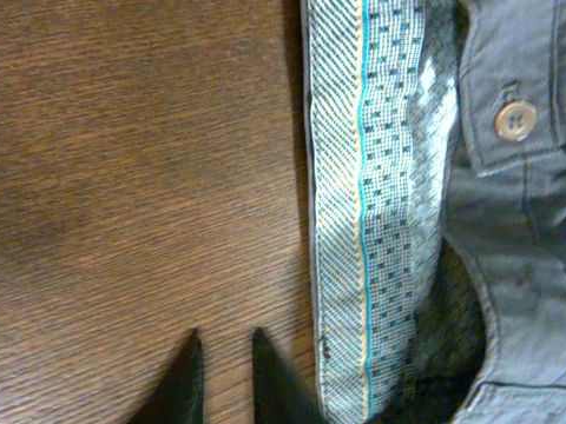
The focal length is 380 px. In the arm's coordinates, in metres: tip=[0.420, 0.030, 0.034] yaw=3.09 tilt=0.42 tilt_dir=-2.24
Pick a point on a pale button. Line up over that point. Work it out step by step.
Pale button: pixel (517, 117)
Going straight down, the gripper lands at: (197, 292)
Error right in the picture ≈ 0.127 m
Error up in the picture ≈ 0.066 m
Picture right, in the arm's axes = (cos(yaw), sin(yaw)) = (cos(3.09), sin(3.09)) = (-0.999, 0.052)
Picture up, in the arm's axes = (-sin(yaw), cos(yaw)) = (-0.052, -0.999)
Move = error right × picture right + error up × picture up = 0.127 × (-0.999, 0.052) + 0.066 × (-0.052, -0.999) = (-0.130, -0.059) m
Target = tip + move = (0.420, 0.030) + (-0.130, -0.059) = (0.290, -0.029) m
Length of the move = √((-0.130)² + (-0.059)²) = 0.143 m
Lined up already (within 0.02 m)? 0.143 ≥ 0.02, so no
